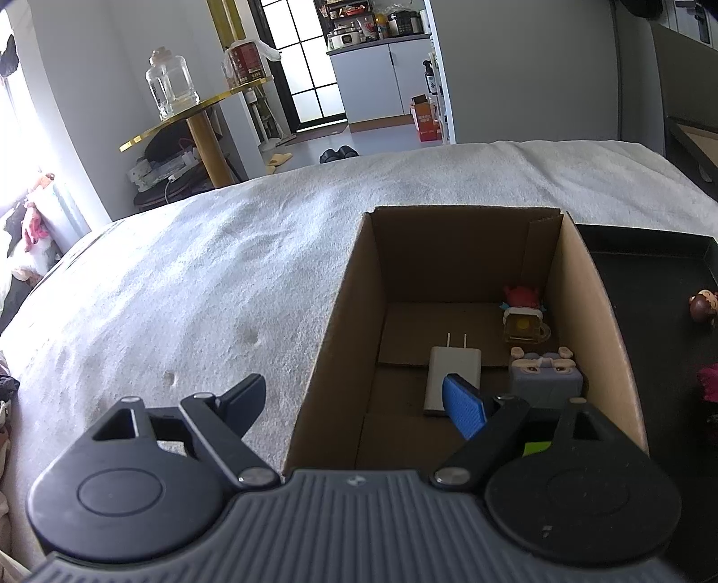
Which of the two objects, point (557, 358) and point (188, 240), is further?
point (188, 240)

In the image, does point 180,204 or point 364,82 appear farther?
point 364,82

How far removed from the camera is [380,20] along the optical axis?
2.037 meters

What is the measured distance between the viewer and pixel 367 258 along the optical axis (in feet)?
0.743

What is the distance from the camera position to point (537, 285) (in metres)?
0.234

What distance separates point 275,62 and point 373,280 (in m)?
3.297

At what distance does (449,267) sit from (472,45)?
1.401 metres

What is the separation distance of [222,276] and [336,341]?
31.3 cm

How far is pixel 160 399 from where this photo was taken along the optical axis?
28.4cm

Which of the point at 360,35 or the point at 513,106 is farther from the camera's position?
the point at 360,35

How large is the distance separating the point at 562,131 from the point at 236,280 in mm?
1603

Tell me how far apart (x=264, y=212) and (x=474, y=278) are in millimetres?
439

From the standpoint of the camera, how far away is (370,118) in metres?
2.466

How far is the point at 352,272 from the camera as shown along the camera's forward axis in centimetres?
19.4

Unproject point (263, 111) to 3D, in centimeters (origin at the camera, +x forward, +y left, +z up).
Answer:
(276.1, 86.4, 177.8)

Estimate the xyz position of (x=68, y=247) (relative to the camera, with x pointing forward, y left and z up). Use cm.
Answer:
(155.5, 184.9, 32.0)

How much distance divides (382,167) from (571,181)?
1.137 feet

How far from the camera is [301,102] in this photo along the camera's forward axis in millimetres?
2857

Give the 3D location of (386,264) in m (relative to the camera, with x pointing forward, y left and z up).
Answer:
(0.259, -0.026, 0.025)

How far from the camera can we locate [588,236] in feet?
0.888

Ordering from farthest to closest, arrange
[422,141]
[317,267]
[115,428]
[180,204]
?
[422,141] > [180,204] > [317,267] > [115,428]

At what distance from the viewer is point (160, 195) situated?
1.243 m

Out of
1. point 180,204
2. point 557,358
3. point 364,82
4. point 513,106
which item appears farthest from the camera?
point 364,82
